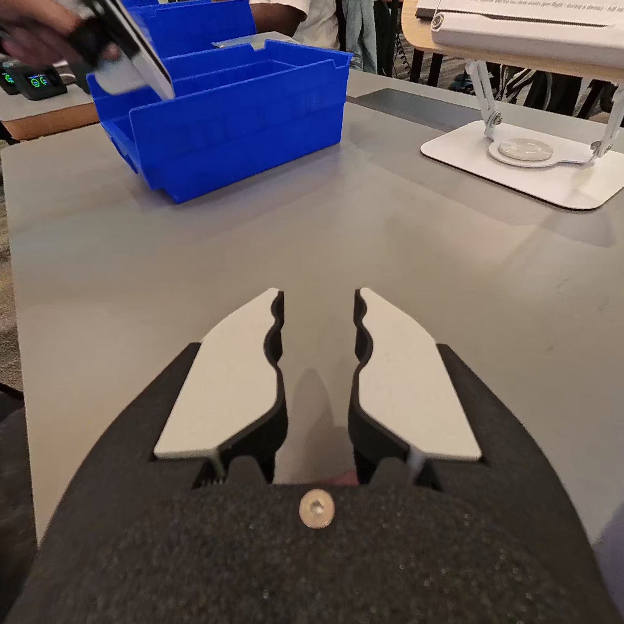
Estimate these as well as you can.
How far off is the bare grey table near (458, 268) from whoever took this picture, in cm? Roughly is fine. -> 25 centimeters
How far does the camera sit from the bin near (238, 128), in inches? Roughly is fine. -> 13 inches
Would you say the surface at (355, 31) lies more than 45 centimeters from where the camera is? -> yes
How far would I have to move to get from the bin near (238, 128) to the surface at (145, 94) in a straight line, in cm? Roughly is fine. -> 20 centimeters
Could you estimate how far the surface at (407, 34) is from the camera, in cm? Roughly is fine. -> 32 centimeters
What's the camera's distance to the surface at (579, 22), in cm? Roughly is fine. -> 22 centimeters
